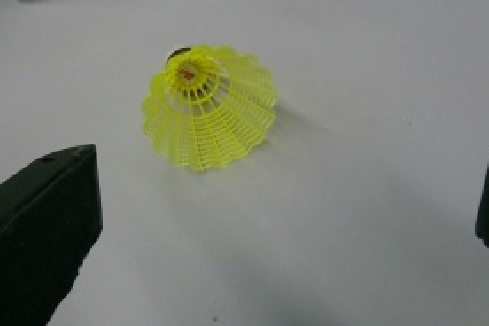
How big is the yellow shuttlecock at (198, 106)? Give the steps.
Actual size ≈ 6.4 cm
Edge pixels: (142, 102), (273, 112)
Size in pixels = √((273 - 142)² + (112 - 102)²) = 131 px
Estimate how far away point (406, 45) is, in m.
0.236
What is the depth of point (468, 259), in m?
0.149
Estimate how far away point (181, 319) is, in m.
0.150
